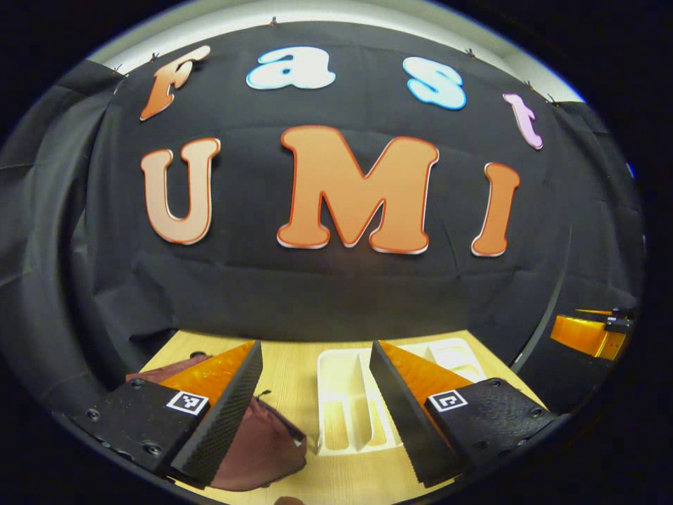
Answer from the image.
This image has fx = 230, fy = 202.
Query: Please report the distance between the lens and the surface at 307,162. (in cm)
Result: It's 47.2 centimetres away.
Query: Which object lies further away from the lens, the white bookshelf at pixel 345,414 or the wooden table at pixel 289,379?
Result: The wooden table is farther.
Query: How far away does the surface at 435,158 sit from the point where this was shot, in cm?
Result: Approximately 47.7 centimetres.
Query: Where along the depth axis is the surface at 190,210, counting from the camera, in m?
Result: That's 0.489 metres.
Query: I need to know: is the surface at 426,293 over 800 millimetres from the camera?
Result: Nope
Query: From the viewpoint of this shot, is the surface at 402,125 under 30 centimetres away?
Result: Nope
